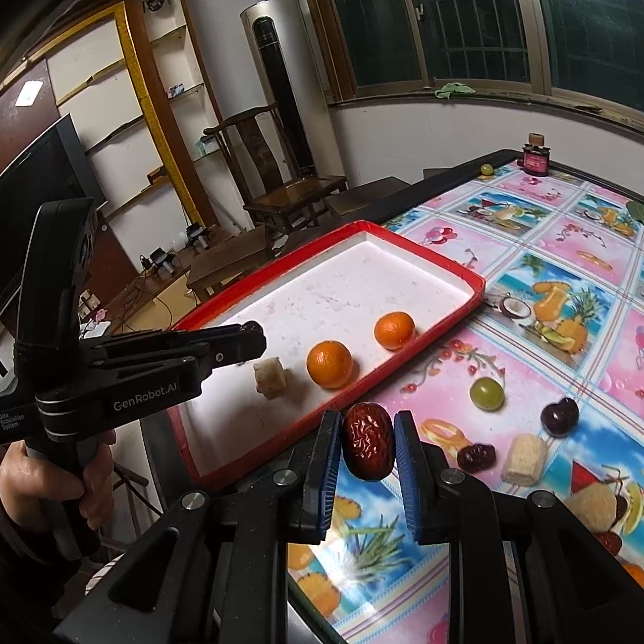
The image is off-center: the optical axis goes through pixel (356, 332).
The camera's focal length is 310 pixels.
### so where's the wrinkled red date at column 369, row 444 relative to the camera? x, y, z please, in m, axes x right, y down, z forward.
[0.002, 0.041, 0.118]

